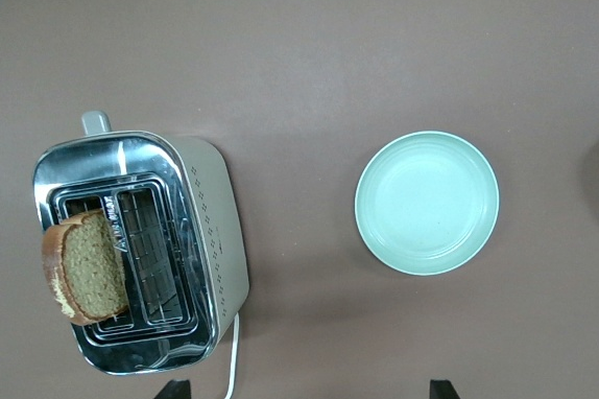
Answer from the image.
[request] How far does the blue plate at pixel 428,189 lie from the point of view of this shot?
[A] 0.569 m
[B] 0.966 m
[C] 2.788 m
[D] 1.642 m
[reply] A
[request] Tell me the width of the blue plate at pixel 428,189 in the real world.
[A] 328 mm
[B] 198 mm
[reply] B
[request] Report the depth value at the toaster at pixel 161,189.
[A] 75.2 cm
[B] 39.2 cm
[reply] B
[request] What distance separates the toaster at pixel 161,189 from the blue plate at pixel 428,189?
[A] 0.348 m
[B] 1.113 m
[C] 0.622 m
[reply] A
